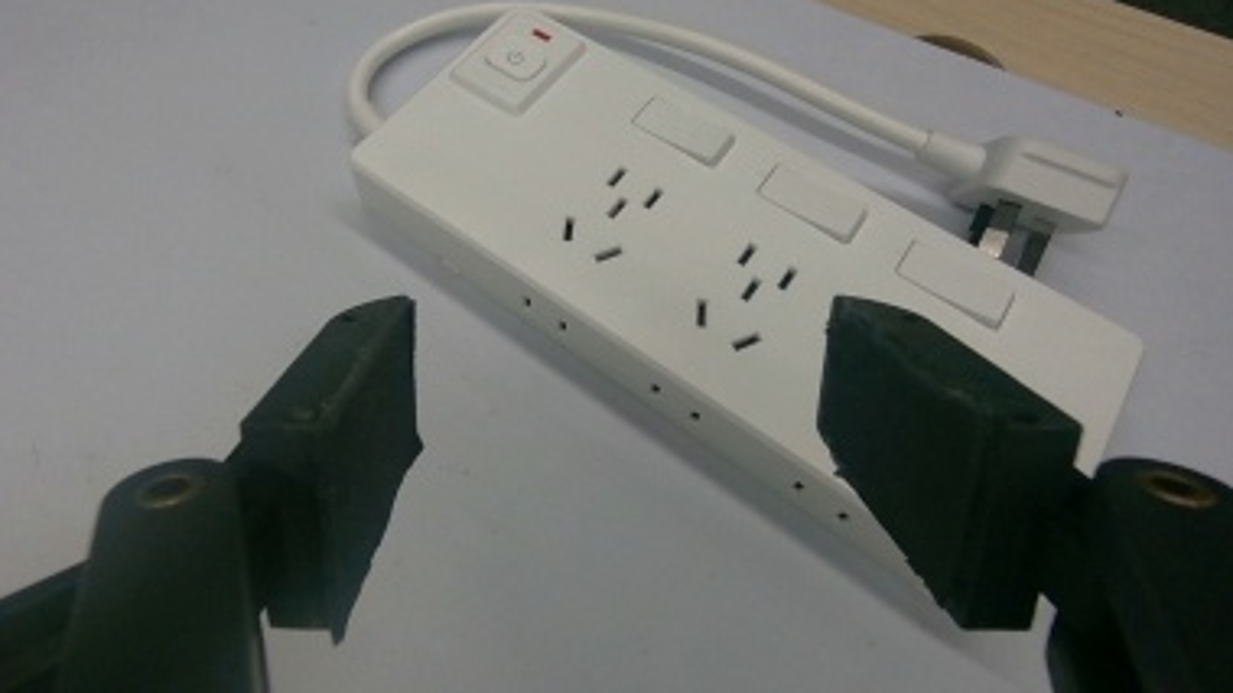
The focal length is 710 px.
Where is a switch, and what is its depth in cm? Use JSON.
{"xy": [678, 128], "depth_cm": 21.2}
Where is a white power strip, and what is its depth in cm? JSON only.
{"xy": [639, 222], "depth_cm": 19.8}
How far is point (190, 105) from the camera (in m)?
0.25
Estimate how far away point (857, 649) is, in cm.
17.0
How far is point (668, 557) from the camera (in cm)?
17.9
